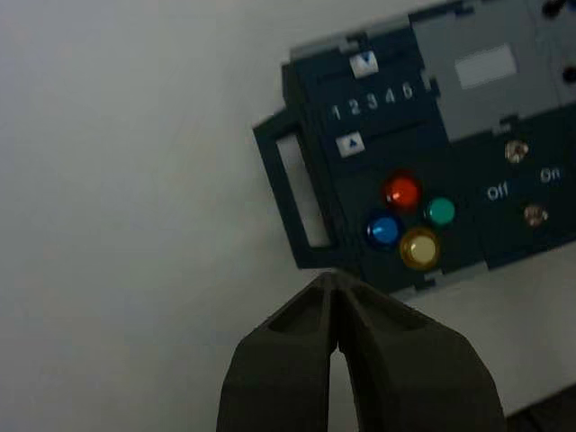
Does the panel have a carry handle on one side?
Yes, there's a dark handle on its left side.

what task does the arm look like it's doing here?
Operating a control panel, maybe pressing buttons

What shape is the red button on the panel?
It's round with a domed top.

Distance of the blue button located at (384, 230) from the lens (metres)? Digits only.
0.301

